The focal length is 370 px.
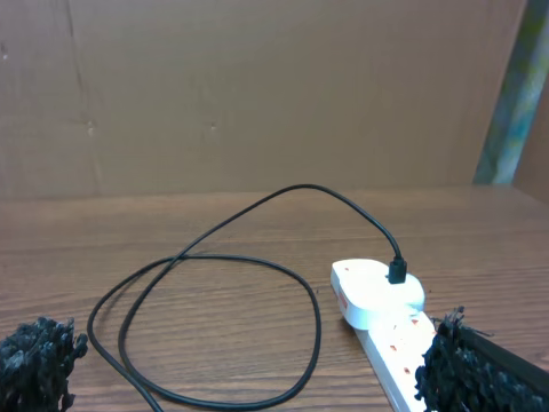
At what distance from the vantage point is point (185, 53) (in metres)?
0.538

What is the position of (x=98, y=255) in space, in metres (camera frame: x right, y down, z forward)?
(-0.219, 0.062, 0.450)

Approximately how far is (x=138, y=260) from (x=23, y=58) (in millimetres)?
343

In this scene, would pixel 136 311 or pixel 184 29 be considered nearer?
pixel 136 311

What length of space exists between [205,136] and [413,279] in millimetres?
393

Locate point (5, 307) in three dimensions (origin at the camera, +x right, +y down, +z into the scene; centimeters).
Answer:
(-27.4, 10.3, 36.0)

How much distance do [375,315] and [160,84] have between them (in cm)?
44.4

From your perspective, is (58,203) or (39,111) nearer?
(39,111)

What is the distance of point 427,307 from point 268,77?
0.389 metres

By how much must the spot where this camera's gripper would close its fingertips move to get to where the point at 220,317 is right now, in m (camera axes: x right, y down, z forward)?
(-0.048, 0.075, 0.267)

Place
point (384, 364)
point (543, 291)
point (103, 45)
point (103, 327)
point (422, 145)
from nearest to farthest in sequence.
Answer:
1. point (384, 364)
2. point (103, 327)
3. point (543, 291)
4. point (103, 45)
5. point (422, 145)

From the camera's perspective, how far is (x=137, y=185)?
609 millimetres

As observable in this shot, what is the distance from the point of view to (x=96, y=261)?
1.436 feet

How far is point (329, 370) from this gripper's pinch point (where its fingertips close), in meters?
0.246

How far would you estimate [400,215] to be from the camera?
0.576 meters

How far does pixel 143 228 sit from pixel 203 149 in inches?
6.53

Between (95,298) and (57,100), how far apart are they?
0.329 metres

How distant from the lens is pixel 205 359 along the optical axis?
1.034 feet

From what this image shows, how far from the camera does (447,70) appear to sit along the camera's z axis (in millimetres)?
607

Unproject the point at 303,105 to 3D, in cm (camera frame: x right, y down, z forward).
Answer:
(4.6, -16.0, 59.6)

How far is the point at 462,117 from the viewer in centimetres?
64.5

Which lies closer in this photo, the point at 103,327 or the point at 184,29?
the point at 103,327

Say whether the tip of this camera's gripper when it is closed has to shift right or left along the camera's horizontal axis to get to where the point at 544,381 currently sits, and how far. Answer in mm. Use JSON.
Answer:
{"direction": "right", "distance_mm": 52}

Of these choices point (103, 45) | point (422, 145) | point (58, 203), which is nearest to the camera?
point (103, 45)

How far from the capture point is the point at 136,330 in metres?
0.341

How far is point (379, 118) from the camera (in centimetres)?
62.4

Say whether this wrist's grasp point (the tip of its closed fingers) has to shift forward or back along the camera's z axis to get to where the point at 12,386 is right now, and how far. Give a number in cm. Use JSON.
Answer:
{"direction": "back", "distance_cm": 2.6}
